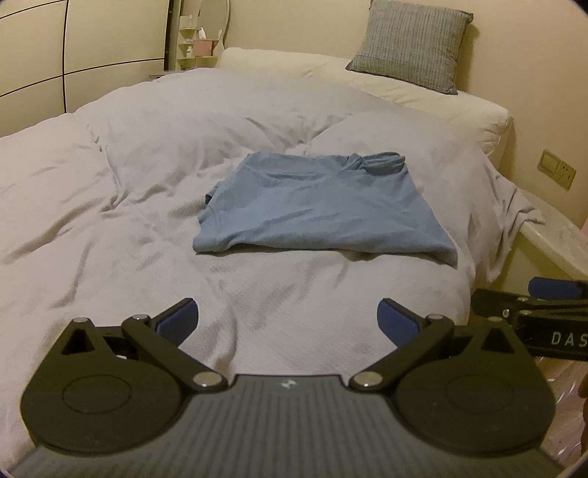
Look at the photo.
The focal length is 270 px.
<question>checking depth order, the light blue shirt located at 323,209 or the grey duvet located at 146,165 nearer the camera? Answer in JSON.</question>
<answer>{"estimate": "light blue shirt"}</answer>
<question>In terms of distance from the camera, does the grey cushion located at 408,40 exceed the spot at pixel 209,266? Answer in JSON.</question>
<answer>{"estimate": true}</answer>
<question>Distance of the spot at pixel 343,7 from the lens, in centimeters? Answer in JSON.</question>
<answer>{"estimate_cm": 89.4}</answer>
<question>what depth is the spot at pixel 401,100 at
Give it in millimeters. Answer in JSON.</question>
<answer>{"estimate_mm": 801}</answer>
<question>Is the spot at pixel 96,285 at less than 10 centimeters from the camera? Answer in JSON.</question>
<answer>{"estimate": false}</answer>
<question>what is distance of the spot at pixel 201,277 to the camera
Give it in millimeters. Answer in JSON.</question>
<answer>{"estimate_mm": 240}</answer>
